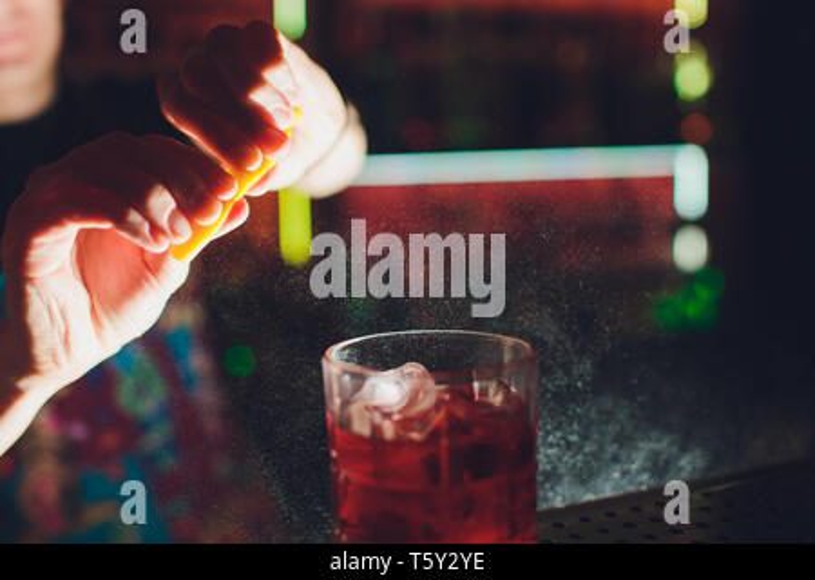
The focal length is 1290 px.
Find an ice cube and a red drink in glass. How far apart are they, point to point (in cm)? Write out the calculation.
Ice cube: at (393, 405), depth: about 49.0 cm
Red drink in glass: at (433, 463), depth: about 48.2 cm
Offset across the image: about 2.6 cm
Depth offset = 49.0 - 48.2 = 0.8 cm
Straight-line distance = sqrt(offset across the image^2 + depth offset^2) = sqrt(2.6^2 + 0.8^2) = 2.7 cm
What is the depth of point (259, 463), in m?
0.63
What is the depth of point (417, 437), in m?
0.48
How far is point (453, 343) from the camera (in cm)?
54.7
